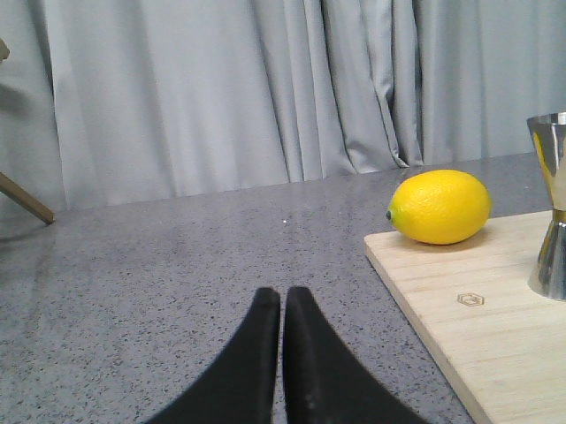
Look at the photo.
Operator: Suppose the lemon near x=440, y=207 leans over sideways onto the steel jigger near x=546, y=128. Which side of the lemon near x=440, y=207 should be propped, right or left, camera's view?
Robot: right
Operator: Cutting away the image from the top down, is the lemon near x=440, y=207 gone before the steel jigger near x=546, y=128?
Robot: no
Operator: Mirror the photo across its vertical centre line. From the lemon near x=440, y=207, which way is the steel jigger near x=546, y=128 now, right or left?
Robot: left
